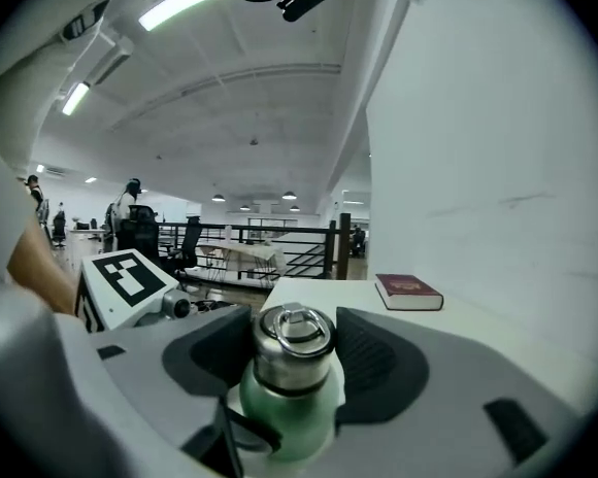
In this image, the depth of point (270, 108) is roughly 276.1cm.
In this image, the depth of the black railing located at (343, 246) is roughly 241.4cm.
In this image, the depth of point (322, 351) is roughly 7.6cm.
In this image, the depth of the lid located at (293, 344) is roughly 7.4cm.
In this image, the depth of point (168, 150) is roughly 360.6cm.
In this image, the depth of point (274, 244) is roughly 223.9cm.
